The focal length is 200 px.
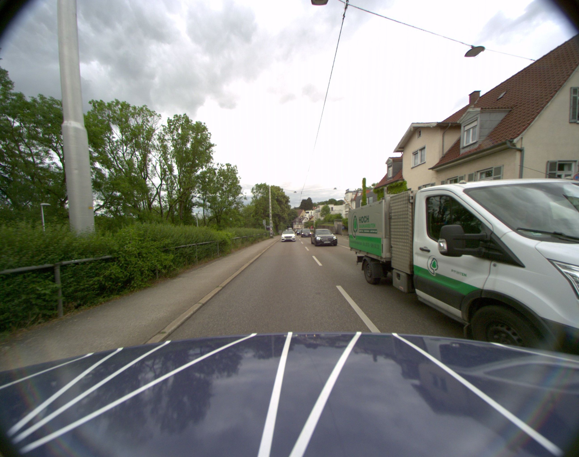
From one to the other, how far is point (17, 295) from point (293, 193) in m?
33.5

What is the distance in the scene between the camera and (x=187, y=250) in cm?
781

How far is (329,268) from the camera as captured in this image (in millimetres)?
8408

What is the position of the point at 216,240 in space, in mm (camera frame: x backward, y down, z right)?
(-10582, 522, -3867)

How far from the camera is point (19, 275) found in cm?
299

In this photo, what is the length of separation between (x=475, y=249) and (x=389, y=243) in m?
1.51

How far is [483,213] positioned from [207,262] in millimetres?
9735

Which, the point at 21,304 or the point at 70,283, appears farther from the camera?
the point at 70,283

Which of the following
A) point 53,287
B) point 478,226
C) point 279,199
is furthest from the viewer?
point 279,199

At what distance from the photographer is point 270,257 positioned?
469 inches

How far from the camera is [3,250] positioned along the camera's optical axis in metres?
3.00

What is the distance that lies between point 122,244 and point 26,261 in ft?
6.09

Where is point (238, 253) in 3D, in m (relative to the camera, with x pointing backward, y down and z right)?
(-13.43, 1.52, -3.46)

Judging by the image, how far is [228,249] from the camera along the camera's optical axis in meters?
11.9

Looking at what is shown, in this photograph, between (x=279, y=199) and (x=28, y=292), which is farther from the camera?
(x=279, y=199)

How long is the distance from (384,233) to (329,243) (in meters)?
13.6

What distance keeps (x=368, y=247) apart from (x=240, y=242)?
427 inches

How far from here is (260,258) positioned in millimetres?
11787

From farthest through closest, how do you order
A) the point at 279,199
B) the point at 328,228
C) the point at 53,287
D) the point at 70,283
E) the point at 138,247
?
the point at 328,228 > the point at 279,199 > the point at 138,247 > the point at 70,283 > the point at 53,287

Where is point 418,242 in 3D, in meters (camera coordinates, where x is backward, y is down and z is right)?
(-3.24, 0.19, 2.04)

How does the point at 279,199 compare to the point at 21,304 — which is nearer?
the point at 21,304

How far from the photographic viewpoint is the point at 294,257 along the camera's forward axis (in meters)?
11.5

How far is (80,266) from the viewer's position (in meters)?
3.88
